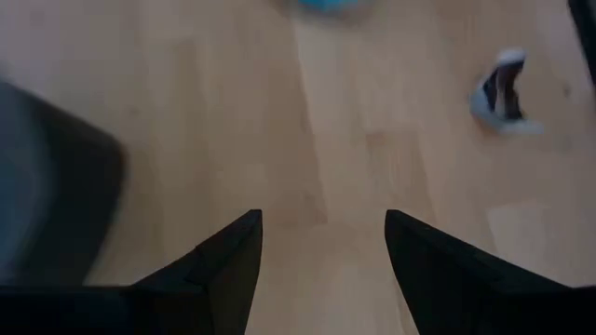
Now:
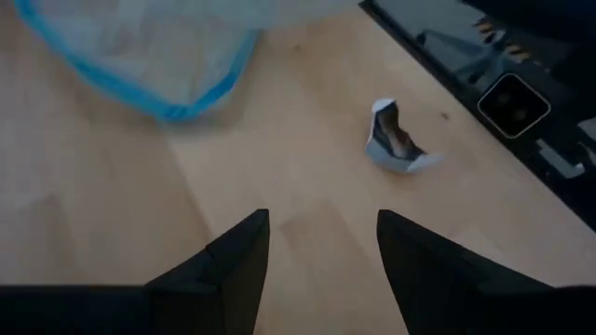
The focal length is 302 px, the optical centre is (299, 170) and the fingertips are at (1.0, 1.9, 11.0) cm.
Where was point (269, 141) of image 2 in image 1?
[383, 58]
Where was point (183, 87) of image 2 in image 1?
out of view
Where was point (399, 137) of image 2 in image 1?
[507, 96]
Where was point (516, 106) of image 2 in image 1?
out of view
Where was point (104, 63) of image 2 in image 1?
out of view
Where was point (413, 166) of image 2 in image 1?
[507, 128]
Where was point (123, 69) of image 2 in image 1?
out of view
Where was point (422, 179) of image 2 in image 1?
[510, 143]
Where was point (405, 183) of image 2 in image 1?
[493, 142]
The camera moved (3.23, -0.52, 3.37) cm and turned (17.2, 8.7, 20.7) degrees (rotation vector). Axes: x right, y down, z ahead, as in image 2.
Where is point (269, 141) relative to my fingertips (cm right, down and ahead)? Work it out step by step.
In image 1: (383, 58)
Lens distortion: small
Corrected for the turn = (383, 58) rotated by (-17.2, -8.7, -20.7) degrees = (307, 141)
Shift in x = 307 - 269 = 38 px
Pixels from centre = 307 - 299 = 8 px
Depth = (focal length · move right - pixels from centre · move ahead) / shift = (302 · 3.23 - 8 · 3.37) / 38 = (975.46 - 26.96) / 38 = 948.5 / 38 = 25.0 cm
Right of the camera = (x - centre x) · depth / focal length = (269 - 299) · 25.0 / 302 = -2.5 cm
Down from the camera = (y - centre y) · depth / focal length = (141 - 170) · 25.0 / 302 = -2.4 cm
From the fingertips = (right, down, depth) - fingertips = (-2.5, -2.4, 25.0) - (1.0, 1.9, 11.0) = (-3.5, -4.3, 14.0) cm
If I closed now, would that point be between the fingertips? no
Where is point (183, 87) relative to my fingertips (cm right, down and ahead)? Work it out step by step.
In image 1: out of view, so can't triangulate
Estimated depth ≈ 25.8 cm
Right of the camera = (x - centre x) · depth / focal length = (183 - 299) · 25.8 / 302 = -9.9 cm
Down from the camera = (y - centre y) · depth / focal length = (87 - 170) · 25.8 / 302 = -7.1 cm
From the fingertips = (right, down, depth) - fingertips = (-9.9, -7.1, 25.8) - (1.0, 1.9, 11.0) = (-10.9, -9.0, 14.8) cm
If I closed now, would that point be between the fingertips? no
